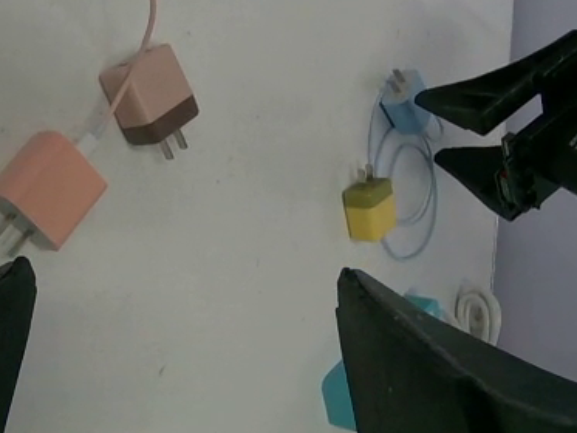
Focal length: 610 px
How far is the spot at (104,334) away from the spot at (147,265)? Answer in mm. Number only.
48
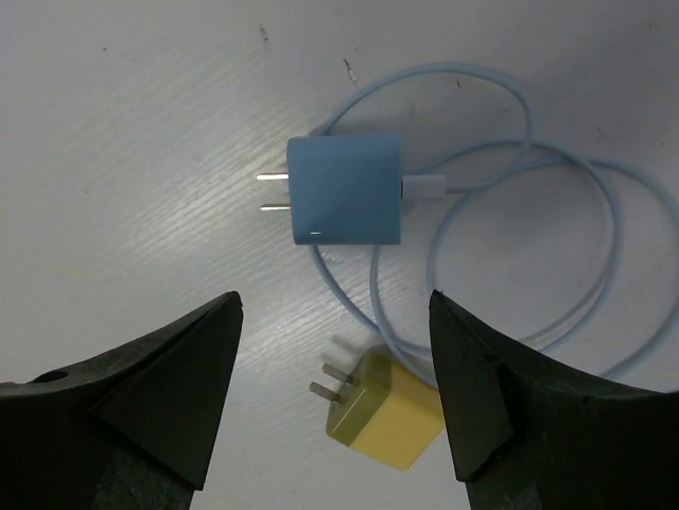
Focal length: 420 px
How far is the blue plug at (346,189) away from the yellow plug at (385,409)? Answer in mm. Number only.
100
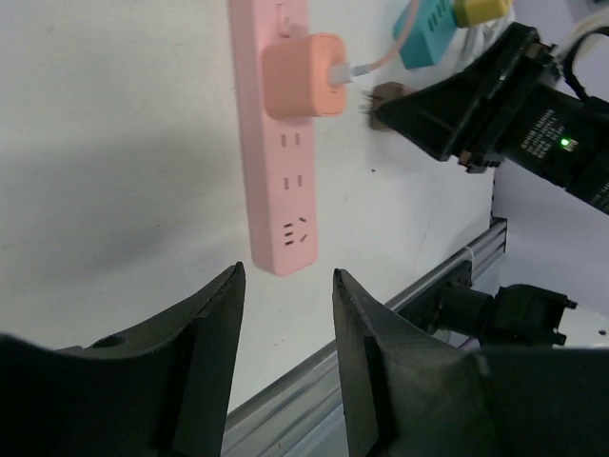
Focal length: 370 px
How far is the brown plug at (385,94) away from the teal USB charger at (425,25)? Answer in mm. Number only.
73
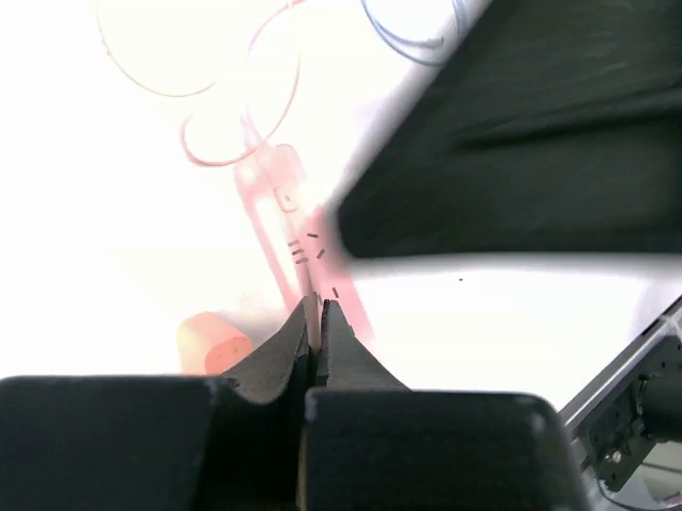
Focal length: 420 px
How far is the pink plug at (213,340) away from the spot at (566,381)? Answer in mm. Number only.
338
